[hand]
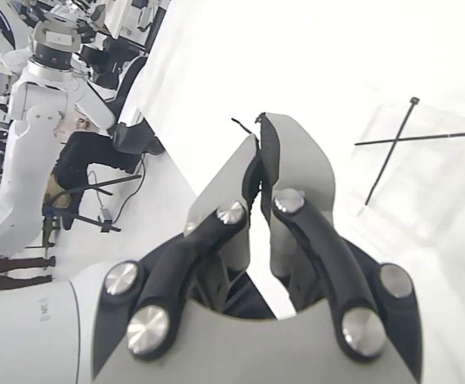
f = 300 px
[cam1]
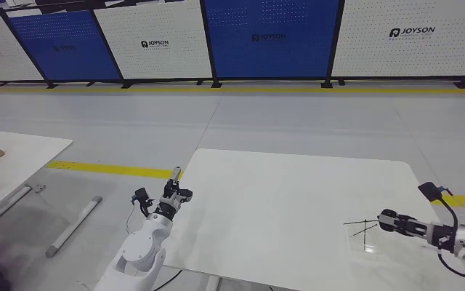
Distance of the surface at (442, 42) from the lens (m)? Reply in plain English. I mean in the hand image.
Its depth is about 0.188 meters.
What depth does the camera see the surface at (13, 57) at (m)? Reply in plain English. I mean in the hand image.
Roughly 1.327 meters from the viewpoint.
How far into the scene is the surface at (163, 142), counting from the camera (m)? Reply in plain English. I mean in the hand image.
Close to 0.575 meters.
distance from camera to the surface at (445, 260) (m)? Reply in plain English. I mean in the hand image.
The camera is 0.188 meters from the surface at (445, 260).
